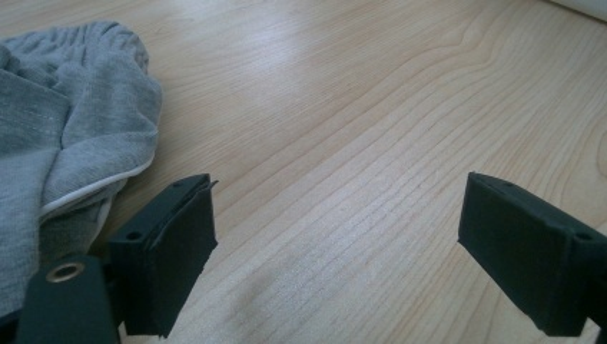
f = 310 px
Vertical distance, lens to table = 0.14 m.
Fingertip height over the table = 0.04 m.
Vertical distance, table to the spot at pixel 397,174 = 0.00 m.
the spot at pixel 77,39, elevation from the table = 0.04 m.
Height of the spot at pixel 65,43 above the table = 0.04 m.
